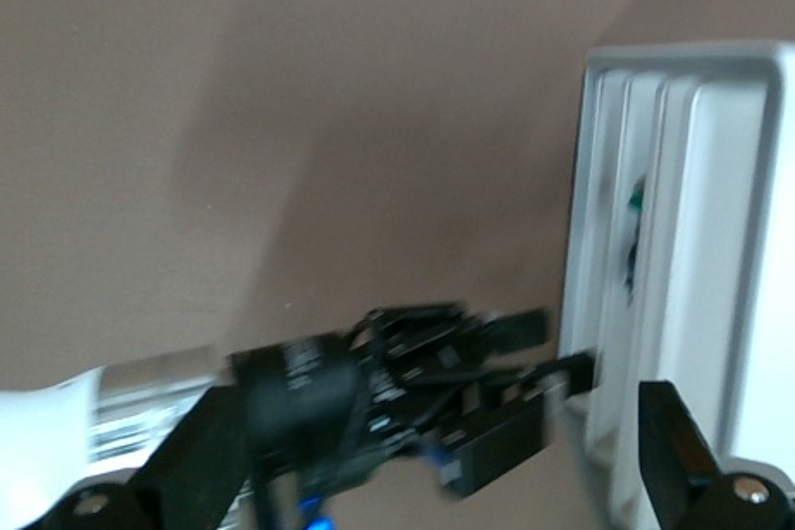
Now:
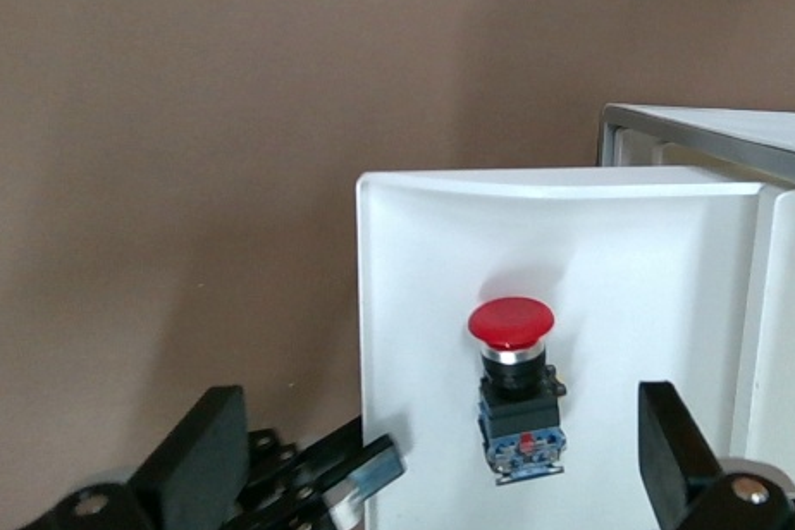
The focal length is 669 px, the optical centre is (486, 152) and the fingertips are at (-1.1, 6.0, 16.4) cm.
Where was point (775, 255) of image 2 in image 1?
[694, 150]
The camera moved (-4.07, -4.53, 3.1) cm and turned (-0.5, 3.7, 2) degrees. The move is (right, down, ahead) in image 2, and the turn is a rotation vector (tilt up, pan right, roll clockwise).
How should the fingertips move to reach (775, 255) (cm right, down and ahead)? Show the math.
Same point in image 1: (694, 150)
Lens distortion: small
With the camera's turn undone = (694, 150) rotated by (0.5, -3.7, -2) degrees = (647, 138)
Parallax in x = 647 - 775 = -128 px
Pixels from centre = 647 - 486 = 161 px
Depth = (focal length * move right - pixels from centre * move ahead) / parallax = (669 * (-4.07) - 161 * 3.1) / (-128) = (-2722.83 - 499.1) / (-128) = -3221.93 / (-128) = 25.2 cm
Right of the camera = (x - centre x) * depth / focal length = (775 - 486) * 25.2 / 669 = 10.9 cm
Down from the camera = (y - centre y) * depth / focal length = (255 - 152) * 25.2 / 669 = 3.9 cm
From the fingertips = (right, down, depth) - fingertips = (10.9, 3.9, 25.2) - (-1.1, 6.0, 16.4) = (12.0, -2.1, 8.8) cm
Between the fingers? no
